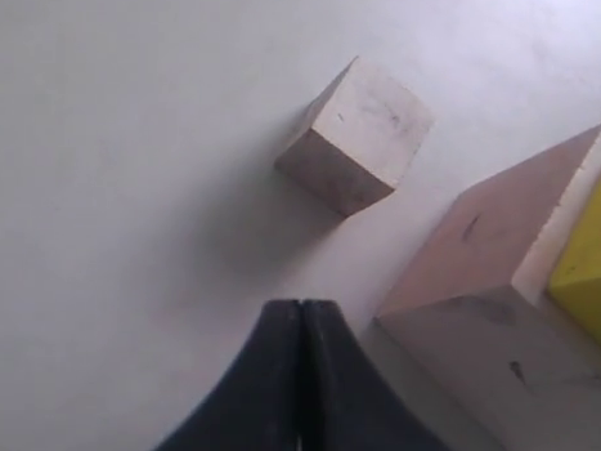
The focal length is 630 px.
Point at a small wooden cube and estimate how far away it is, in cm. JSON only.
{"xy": [351, 150], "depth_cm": 22.5}
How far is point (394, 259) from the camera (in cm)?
26.1
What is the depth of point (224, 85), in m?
0.257
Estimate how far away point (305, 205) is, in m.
0.253
